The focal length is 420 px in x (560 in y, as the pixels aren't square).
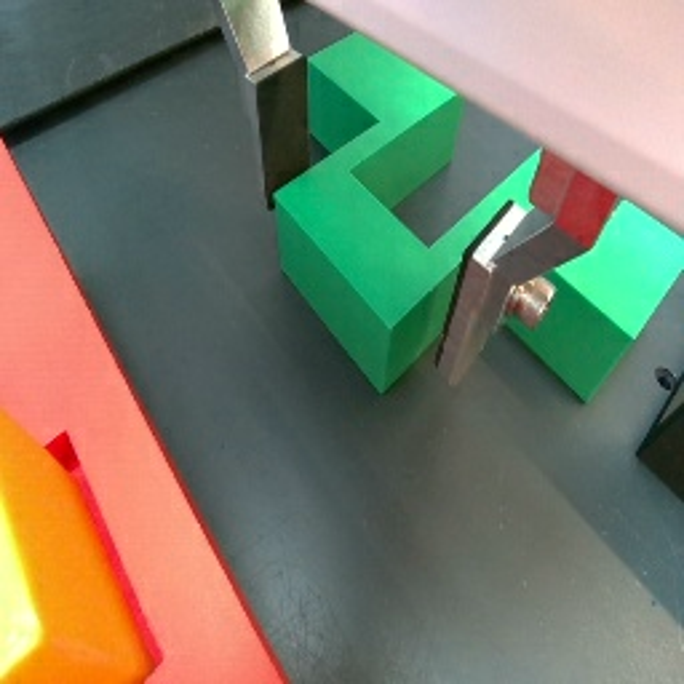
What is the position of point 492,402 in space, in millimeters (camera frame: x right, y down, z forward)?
(57, 15, 150)

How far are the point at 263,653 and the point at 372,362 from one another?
88 millimetres

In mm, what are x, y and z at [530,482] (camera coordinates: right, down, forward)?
(64, 34, 136)

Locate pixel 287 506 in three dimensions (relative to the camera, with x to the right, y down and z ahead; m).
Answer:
(-0.015, 0.038, 0.132)

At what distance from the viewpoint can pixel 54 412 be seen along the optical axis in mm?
86

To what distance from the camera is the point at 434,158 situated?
0.20 m

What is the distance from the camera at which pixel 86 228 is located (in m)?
0.19

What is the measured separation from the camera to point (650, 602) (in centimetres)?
12.1

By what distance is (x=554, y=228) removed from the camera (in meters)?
0.10

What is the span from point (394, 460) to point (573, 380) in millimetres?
70

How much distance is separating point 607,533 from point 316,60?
18.4cm

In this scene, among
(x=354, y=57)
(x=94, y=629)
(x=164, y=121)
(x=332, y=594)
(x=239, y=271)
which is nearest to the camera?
(x=94, y=629)

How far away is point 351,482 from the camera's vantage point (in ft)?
0.45

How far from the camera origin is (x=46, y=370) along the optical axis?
0.296 feet

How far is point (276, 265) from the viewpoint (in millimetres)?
178

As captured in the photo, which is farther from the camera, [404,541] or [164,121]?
[164,121]

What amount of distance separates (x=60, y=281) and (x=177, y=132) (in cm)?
13.9

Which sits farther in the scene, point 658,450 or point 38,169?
point 38,169

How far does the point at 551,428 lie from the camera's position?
0.476 feet

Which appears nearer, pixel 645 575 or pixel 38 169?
pixel 645 575

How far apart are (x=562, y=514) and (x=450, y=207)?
0.11 metres

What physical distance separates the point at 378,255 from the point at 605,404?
3.63 inches

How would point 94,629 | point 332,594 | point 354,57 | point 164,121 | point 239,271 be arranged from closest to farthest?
1. point 94,629
2. point 332,594
3. point 239,271
4. point 354,57
5. point 164,121
